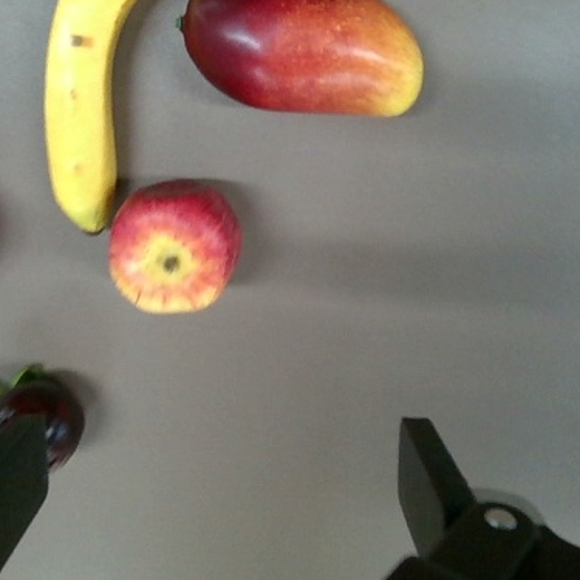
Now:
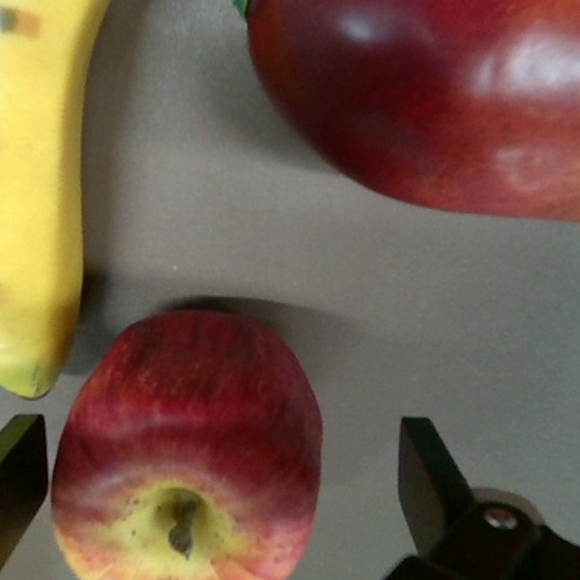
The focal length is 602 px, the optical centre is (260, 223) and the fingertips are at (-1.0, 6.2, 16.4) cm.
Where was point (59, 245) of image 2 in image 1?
[104, 145]
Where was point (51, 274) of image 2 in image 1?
[102, 159]
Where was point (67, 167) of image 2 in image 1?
[107, 107]
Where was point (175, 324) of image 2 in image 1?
[164, 183]
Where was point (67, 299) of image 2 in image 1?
[110, 175]
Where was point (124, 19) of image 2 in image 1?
[129, 37]
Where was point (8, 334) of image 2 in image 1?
[82, 192]
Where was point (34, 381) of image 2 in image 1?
[95, 220]
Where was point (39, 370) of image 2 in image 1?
[97, 213]
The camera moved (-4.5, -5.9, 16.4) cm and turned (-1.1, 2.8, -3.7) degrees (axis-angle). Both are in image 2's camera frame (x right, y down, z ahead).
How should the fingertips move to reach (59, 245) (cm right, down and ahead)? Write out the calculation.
Same point in image 1: (104, 145)
Lens distortion: small
Corrected for the turn = (104, 145) rotated by (1.1, -2.8, 3.7) degrees = (78, 121)
Shift in y = 121 − 245 = -124 px
Pixels from centre = 121 − 223 = -102 px
Depth = (focal length × move down − pixels from centre × move ahead) ÷ shift = (602 × (-5.9) − (-102) × 16.4) ÷ (-124) = (-3551.8 − (-1672.8)) ÷ (-124) = -1879 ÷ (-124) = 15.2 cm
Right of the camera = (x − centre x) × depth ÷ focal length = (59 − 260) × 15.2 ÷ 602 = -5.1 cm
Down from the camera = (y − centre y) × depth ÷ focal length = (245 − 223) × 15.2 ÷ 602 = 0.6 cm
Offset = (right, down, depth) − fingertips = (-5.1, 0.6, 15.2) − (-1.0, 6.2, 16.4) = (-4.1, -5.6, -1.2) cm
Between the fingers? no
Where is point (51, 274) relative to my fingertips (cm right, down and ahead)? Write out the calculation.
Same point in image 1: (102, 159)
Lens distortion: small
Corrected for the turn = (102, 159) rotated by (1.1, -2.8, 3.7) degrees = (75, 135)
Shift in y = 135 − 274 = -139 px
Pixels from centre = 135 − 223 = -88 px
Depth = (focal length × move down − pixels from centre × move ahead) ÷ shift = (602 × (-5.9) − (-88) × 16.4) ÷ (-139) = (-3551.8 − (-1443.2)) ÷ (-139) = -2108.6 ÷ (-139) = 15.2 cm
Right of the camera = (x − centre x) × depth ÷ focal length = (51 − 260) × 15.2 ÷ 602 = -5.3 cm
Down from the camera = (y − centre y) × depth ÷ focal length = (274 − 223) × 15.2 ÷ 602 = 1.3 cm
Offset = (right, down, depth) − fingertips = (-5.3, 1.3, 15.2) − (-1.0, 6.2, 16.4) = (-4.3, -4.9, -1.2) cm
Between the fingers? no
